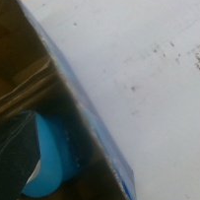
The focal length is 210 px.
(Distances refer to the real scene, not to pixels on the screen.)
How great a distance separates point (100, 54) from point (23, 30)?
136 millimetres

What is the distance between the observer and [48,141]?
19.5 centimetres

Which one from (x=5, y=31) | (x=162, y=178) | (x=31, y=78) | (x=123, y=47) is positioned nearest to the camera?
(x=31, y=78)

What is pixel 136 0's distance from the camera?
0.38 meters

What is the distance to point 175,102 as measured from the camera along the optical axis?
354 mm

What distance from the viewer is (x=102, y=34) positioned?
38.1 centimetres

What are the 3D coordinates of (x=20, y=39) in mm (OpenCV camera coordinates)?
(-110, -83, 303)

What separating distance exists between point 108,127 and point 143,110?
6.4 cm

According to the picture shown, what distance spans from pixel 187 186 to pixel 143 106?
14.8cm

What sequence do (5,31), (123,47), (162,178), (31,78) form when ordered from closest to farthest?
1. (31,78)
2. (5,31)
3. (162,178)
4. (123,47)

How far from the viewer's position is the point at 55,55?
0.23 metres

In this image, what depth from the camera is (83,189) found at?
1.127ft

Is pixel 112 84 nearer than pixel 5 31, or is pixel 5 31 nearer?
pixel 5 31

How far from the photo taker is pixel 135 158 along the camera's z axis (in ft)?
1.14

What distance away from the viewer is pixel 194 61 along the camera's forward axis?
361 mm

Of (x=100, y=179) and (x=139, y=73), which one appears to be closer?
(x=100, y=179)

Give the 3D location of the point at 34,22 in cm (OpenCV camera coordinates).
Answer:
(-6.6, -7.8, 22.0)

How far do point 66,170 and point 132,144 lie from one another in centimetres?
16.3

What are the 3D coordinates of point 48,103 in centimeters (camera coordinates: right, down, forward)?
(-7.3, 0.6, 30.9)

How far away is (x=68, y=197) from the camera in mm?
301

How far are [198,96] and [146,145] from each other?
0.396 ft

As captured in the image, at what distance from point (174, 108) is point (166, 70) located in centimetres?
6.7
